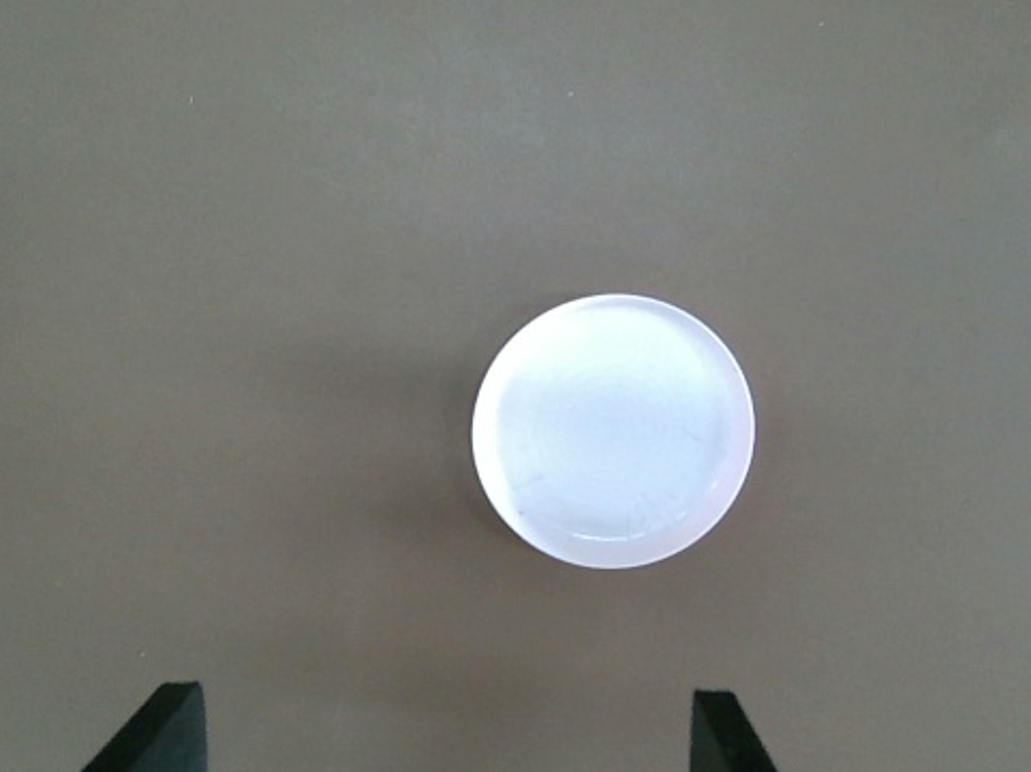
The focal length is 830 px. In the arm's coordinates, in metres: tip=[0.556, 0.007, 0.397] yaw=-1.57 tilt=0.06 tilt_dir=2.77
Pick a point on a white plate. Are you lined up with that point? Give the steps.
White plate: at (612, 424)
Where the gripper would land: (500, 397)
Gap right in the image: about 0.075 m
Gap up in the image: about -0.020 m
Image right, in the arm's axes = (cos(yaw), sin(yaw)) = (cos(-1.57), sin(-1.57)) = (0.001, -1.000)
Image up, in the arm's axes = (-sin(yaw), cos(yaw)) = (1.000, 0.001)
Move = gap right * image right + gap up * image up = 0.075 * (0.001, -1.000) + (-0.020) * (1.000, 0.001) = (-0.020, -0.075) m
New position = tip + move = (0.556, 0.007) + (-0.020, -0.075) = (0.536, -0.068) m
Distance to move = sqrt((-0.020)^2 + (-0.075)^2) = 0.078 m
Lined up (within 0.02 m)? 0.078 >= 0.02, so no
